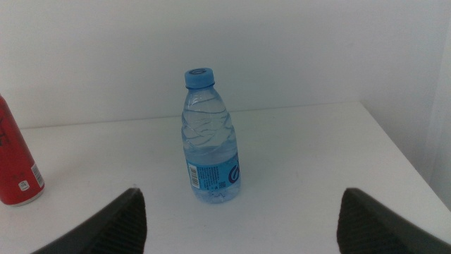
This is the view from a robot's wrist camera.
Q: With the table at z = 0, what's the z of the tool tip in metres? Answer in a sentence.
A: The tips are 0.172 m up.
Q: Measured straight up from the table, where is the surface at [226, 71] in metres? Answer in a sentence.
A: Its height is 0.085 m.
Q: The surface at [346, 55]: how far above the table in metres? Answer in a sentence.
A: Its height is 0.094 m.
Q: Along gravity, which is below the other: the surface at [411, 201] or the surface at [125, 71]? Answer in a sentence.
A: It's the surface at [411, 201].
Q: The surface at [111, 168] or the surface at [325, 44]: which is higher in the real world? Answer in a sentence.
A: The surface at [325, 44] is higher.
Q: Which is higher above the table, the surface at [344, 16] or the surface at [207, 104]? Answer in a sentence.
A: It's the surface at [344, 16].
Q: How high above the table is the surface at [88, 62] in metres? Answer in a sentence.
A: It's 0.128 m up.
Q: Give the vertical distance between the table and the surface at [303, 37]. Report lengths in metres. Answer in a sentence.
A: It's 0.134 m up.
